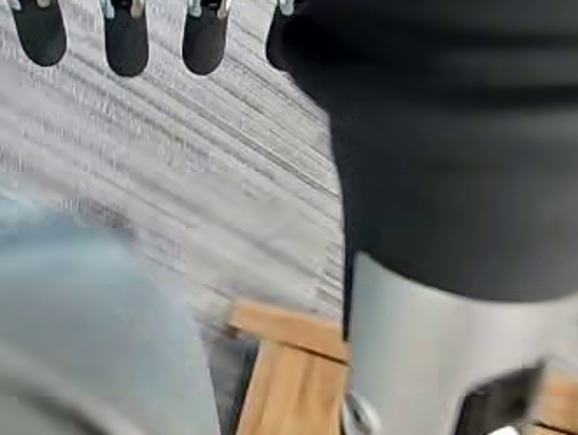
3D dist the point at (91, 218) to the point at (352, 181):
58.0cm.
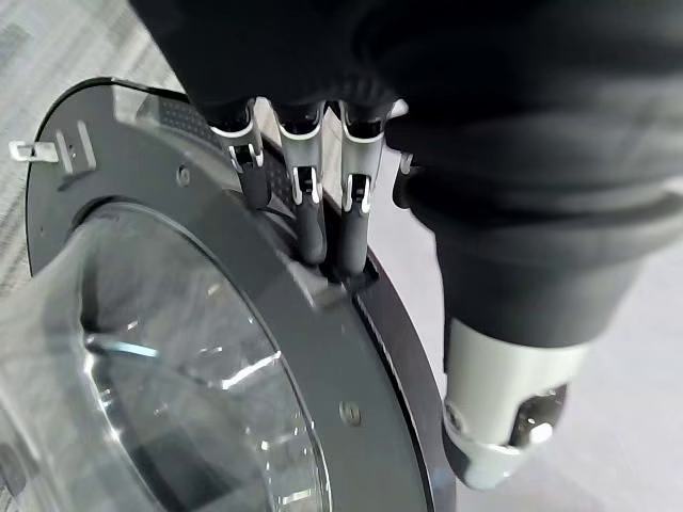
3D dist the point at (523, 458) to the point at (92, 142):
31.3cm.
